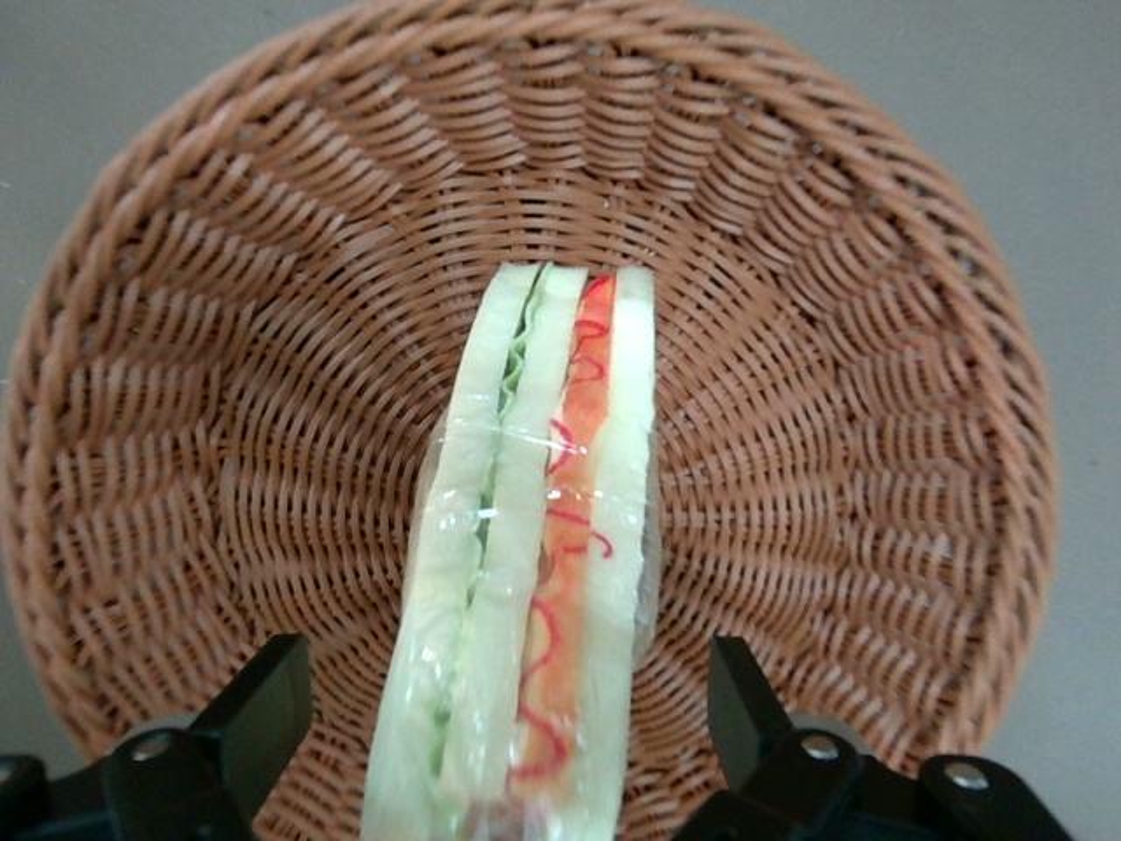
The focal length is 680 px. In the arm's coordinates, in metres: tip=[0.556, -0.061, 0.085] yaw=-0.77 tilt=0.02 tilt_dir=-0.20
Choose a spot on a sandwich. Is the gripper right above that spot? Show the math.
Sandwich: at (533, 559)
Spot straight below the gripper: (515, 647)
Error right in the image ≈ 0.005 m
Error up in the image ≈ 0.027 m
Image right, in the arm's axes = (cos(yaw), sin(yaw)) = (cos(-0.77), sin(-0.77)) = (0.718, -0.696)
Image up, in the arm's axes = (-sin(yaw), cos(yaw)) = (0.696, 0.718)
Move = error right × image right + error up × image up = 0.005 × (0.718, -0.696) + 0.027 × (0.696, 0.718) = (0.022, 0.016) m
Goal = tip + move = (0.556, -0.061) + (0.022, 0.016) = (0.578, -0.045) m
Length of the move = √(0.022² + 0.016²) = 0.027 m
Lined up (within 0.02 m)? 0.027 ≥ 0.02, so no
